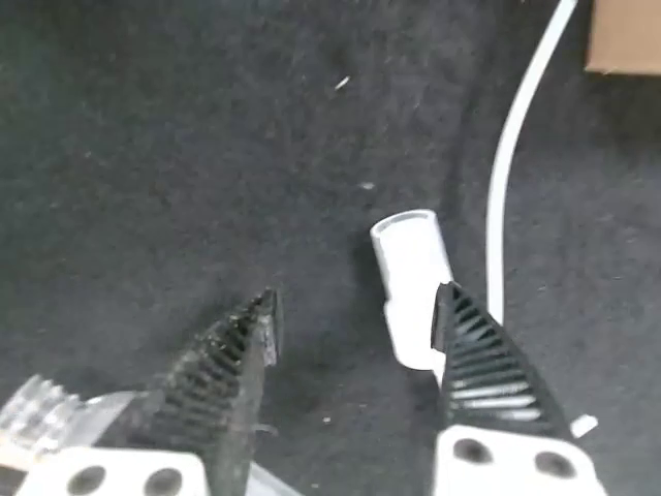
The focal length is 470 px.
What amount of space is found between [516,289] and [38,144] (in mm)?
147

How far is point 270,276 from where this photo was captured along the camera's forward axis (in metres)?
0.14

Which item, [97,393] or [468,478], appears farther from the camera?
[97,393]

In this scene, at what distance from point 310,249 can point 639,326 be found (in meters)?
0.13

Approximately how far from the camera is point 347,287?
14.5cm

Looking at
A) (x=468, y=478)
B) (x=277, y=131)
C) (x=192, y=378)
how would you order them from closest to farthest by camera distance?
1. (x=468, y=478)
2. (x=192, y=378)
3. (x=277, y=131)

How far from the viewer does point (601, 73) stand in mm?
137

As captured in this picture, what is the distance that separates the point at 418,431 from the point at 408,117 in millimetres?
110

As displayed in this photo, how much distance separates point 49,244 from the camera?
0.13 metres

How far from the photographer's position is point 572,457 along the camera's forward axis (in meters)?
0.07

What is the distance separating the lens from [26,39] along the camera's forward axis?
0.11 metres

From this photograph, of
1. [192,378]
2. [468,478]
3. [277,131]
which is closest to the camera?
[468,478]

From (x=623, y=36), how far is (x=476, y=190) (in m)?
0.05

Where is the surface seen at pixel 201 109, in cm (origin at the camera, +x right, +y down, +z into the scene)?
(-3.2, -3.5, 12.1)

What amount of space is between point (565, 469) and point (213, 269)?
0.10 meters

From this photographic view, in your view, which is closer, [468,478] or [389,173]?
[468,478]

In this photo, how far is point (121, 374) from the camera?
0.14m

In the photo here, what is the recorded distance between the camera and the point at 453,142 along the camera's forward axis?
13.6 cm

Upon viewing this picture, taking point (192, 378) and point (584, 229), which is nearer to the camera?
point (192, 378)

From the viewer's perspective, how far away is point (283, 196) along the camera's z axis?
0.435ft

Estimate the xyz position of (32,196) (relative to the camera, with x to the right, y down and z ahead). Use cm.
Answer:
(-7.6, -1.2, 12.2)

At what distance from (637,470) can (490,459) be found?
17.7cm

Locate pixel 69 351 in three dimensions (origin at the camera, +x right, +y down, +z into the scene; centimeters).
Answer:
(-7.4, 3.1, 13.7)
